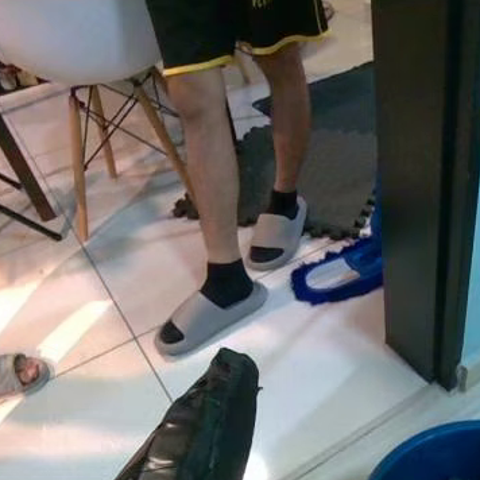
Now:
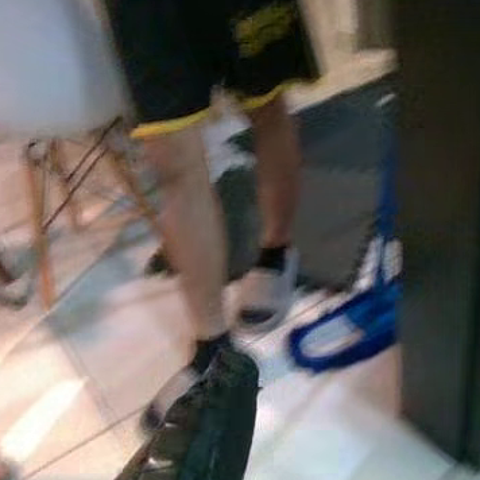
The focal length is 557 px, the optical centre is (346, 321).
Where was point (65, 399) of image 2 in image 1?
[94, 316]
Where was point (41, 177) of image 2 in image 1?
[83, 120]
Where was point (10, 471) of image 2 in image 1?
[45, 368]
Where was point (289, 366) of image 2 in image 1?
[292, 297]
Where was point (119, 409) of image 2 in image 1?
[140, 325]
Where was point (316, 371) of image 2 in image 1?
[315, 302]
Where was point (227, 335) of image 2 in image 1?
[238, 263]
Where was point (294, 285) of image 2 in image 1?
[302, 230]
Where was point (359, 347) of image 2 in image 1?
[354, 285]
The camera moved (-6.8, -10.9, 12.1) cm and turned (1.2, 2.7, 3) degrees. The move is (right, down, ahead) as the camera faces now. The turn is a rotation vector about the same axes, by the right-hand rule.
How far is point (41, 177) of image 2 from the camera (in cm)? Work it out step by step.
In image 1: (83, 120)
Lens distortion: small
Without the rotation = (83, 120) rotated by (-1.2, -2.7, -3) degrees = (42, 143)
Disparity in y = 143 − 177 = -34 px
Pixels from centre = 143 − 321 = -178 px
Depth = (focal length × move down − pixels from centre × move ahead) ÷ disparity = (557 × (-10.9) − (-178) × 12.1) ÷ (-34) = (-6071.3 − (-2153.8)) ÷ (-34) = -3917.5 ÷ (-34) = 115.2 cm
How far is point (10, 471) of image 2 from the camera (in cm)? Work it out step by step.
In image 1: (45, 368)
Lens distortion: small
Without the rotation = (45, 368) rotated by (-1.2, -2.7, -3) degrees = (13, 398)
Disparity in y = 398 − 471 = -73 px
Pixels from centre = 398 − 321 = 77 px
Depth = (focal length × move down − pixels from centre × move ahead) ÷ disparity = (557 × (-10.9) − 77 × 12.1) ÷ (-73) = (-6071.3 − 931.7) ÷ (-73) = -7003 ÷ (-73) = 95.9 cm
